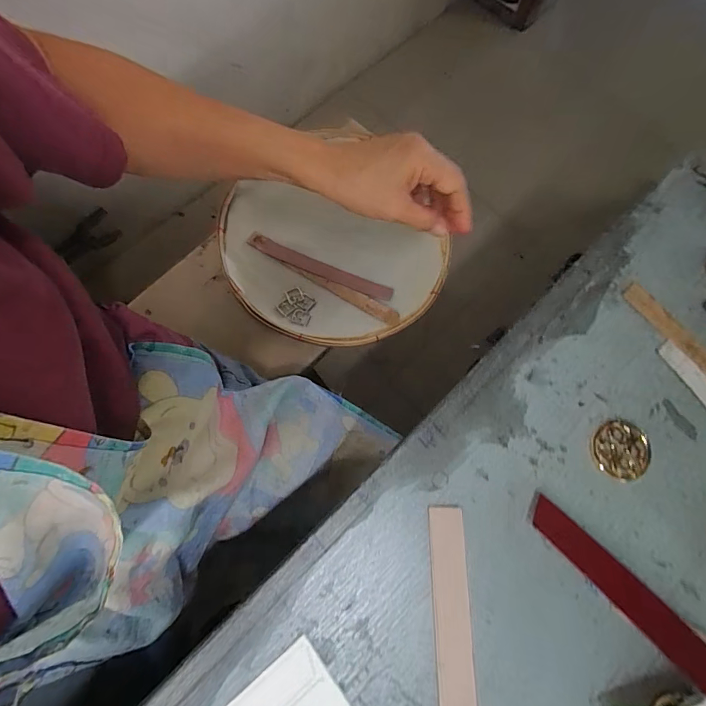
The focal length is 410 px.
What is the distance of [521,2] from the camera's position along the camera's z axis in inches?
49.64

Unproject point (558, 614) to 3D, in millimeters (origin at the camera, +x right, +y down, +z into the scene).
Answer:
(148, 188, 298)

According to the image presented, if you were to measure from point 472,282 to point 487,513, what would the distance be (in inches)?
36.23

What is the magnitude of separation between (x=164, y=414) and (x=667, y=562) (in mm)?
406

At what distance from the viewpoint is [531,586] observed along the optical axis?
0.303 m

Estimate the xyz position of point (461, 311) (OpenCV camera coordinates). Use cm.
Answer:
(29.7, -11.3, 113.5)

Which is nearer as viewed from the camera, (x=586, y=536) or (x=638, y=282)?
(x=586, y=536)

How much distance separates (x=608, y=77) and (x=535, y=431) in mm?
1757

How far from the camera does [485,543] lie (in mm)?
307

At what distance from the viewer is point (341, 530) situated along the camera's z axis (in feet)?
1.004

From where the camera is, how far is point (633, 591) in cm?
29.0

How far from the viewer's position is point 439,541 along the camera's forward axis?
304 millimetres

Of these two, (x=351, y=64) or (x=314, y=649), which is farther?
(x=351, y=64)

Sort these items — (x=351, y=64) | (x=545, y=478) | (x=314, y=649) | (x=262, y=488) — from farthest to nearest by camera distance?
1. (x=351, y=64)
2. (x=262, y=488)
3. (x=545, y=478)
4. (x=314, y=649)

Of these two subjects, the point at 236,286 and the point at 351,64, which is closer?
the point at 236,286

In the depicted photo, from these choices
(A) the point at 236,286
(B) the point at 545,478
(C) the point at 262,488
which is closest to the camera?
(B) the point at 545,478

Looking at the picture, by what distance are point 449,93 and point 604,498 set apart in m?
1.341

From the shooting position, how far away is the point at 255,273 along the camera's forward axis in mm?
592

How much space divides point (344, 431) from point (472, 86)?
4.150 feet

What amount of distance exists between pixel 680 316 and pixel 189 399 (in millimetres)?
434

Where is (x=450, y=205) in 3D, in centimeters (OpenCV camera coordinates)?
(8.6, -13.1, 36.7)

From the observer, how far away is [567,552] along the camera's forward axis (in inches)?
11.55

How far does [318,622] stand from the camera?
0.289 m
